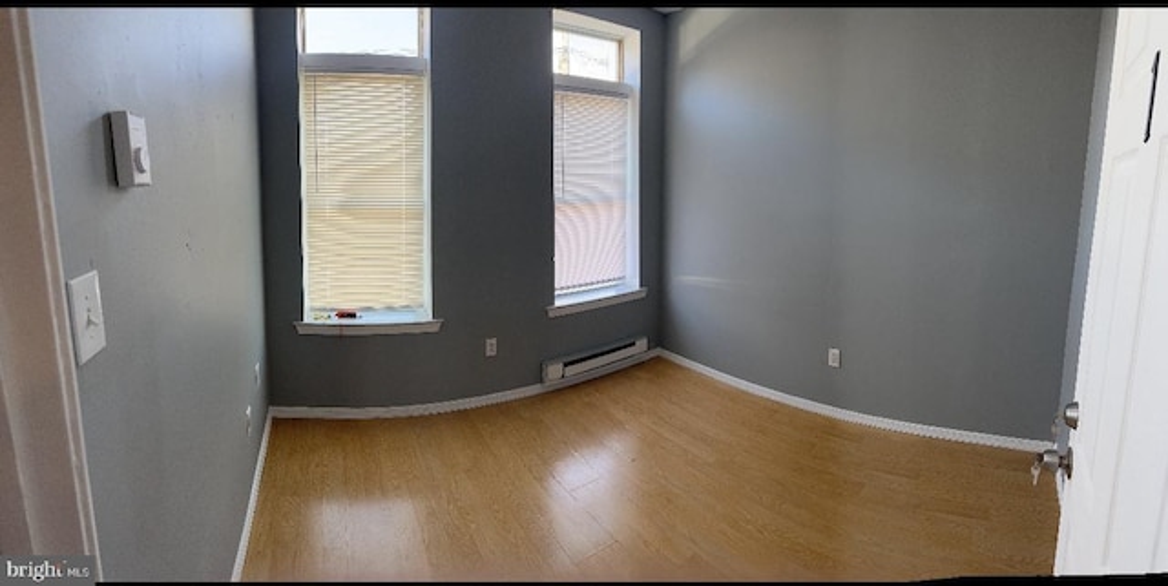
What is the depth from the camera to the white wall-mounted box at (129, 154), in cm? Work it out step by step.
Edges: (125, 110), (135, 187)
Actual size across the line of sight ≈ 9.9 cm
Apparent size = √((135 - 125)² + (187 - 110)²) = 78 px
Focal length ≈ 570 px
Distance from the camera = focal length · actual size / apparent size = 570 · 9.9 / 78 = 72.3 cm
